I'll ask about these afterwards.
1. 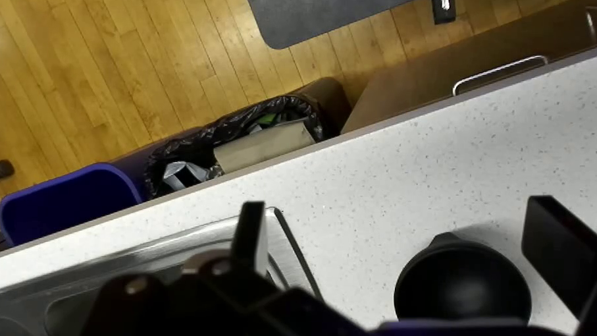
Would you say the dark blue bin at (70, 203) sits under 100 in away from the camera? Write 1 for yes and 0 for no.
1
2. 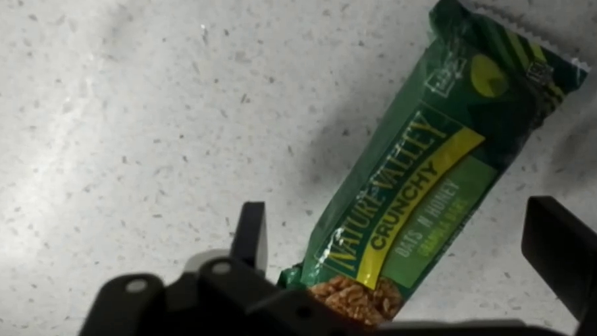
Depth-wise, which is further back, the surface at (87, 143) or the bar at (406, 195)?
the surface at (87, 143)
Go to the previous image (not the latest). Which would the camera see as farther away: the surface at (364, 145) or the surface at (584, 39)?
the surface at (584, 39)
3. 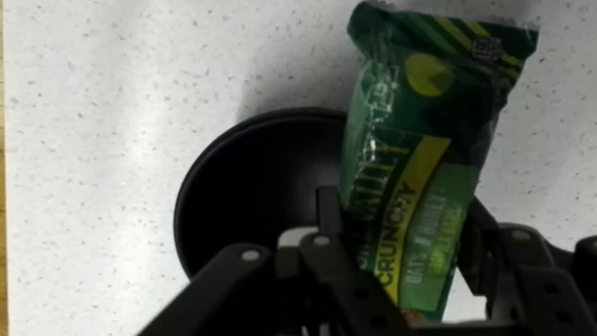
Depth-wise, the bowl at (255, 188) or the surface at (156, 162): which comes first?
the bowl at (255, 188)
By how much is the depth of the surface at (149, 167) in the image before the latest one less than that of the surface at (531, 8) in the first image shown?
37.8 in
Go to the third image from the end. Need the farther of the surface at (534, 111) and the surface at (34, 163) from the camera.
the surface at (34, 163)
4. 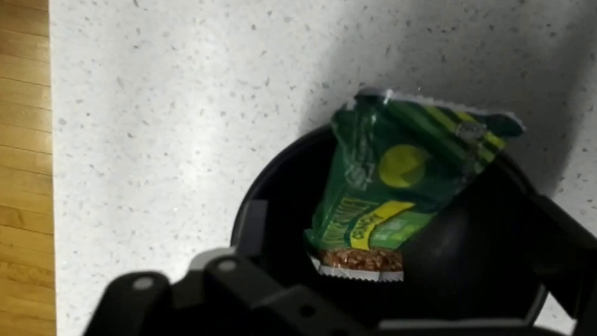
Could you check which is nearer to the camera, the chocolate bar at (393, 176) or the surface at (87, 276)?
the chocolate bar at (393, 176)
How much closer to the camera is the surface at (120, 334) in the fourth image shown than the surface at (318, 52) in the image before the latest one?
5.9 in
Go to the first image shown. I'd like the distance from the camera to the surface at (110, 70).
56.6 in
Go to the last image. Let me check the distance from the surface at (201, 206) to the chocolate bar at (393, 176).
5.0 in
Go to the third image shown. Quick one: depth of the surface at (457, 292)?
11.7 in
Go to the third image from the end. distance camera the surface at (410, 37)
6.1 in
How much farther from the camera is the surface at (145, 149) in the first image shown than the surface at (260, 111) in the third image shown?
38.1 in
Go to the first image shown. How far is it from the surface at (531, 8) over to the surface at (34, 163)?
60.9 in
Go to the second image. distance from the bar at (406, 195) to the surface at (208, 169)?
2.9 in
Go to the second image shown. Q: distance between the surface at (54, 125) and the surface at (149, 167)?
1.4 in
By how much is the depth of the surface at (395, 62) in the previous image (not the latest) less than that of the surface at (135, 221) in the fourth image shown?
5.0 in
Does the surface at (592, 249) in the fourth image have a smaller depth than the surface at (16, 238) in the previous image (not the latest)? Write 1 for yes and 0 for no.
1
